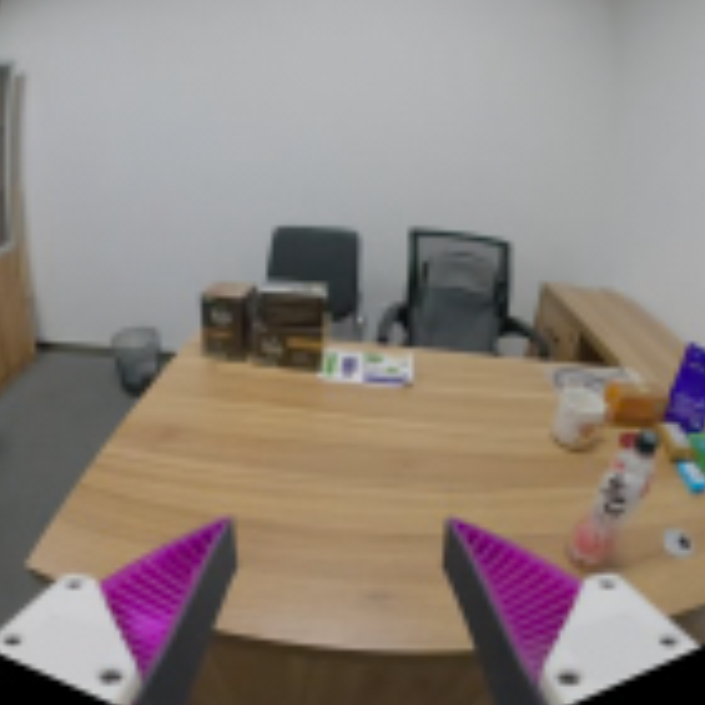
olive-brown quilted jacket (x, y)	can't see any olive-brown quilted jacket
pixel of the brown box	x=259, y=319
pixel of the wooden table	x=309, y=480
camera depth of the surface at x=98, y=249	2.03 m
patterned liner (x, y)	no patterned liner in this image
